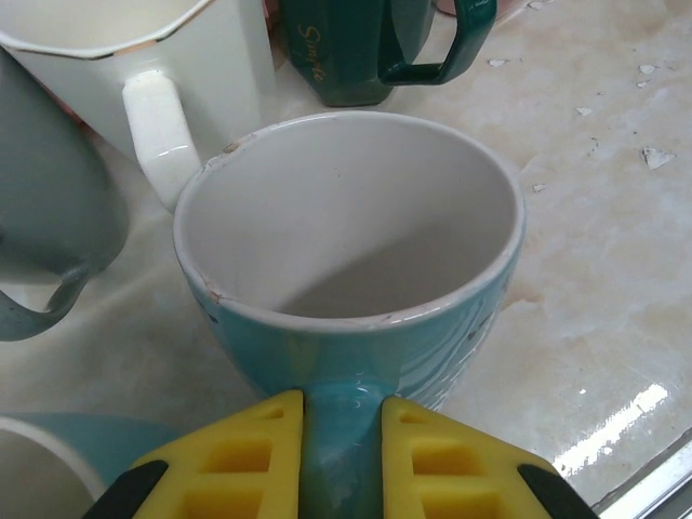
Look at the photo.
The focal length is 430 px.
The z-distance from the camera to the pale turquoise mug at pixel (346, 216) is 14 centimetres.
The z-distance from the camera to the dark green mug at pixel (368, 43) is 18 centimetres.
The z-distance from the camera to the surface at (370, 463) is 7 centimetres.
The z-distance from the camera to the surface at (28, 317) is 13 centimetres.
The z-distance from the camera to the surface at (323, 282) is 16 centimetres.
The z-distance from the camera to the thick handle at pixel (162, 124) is 11 centimetres.
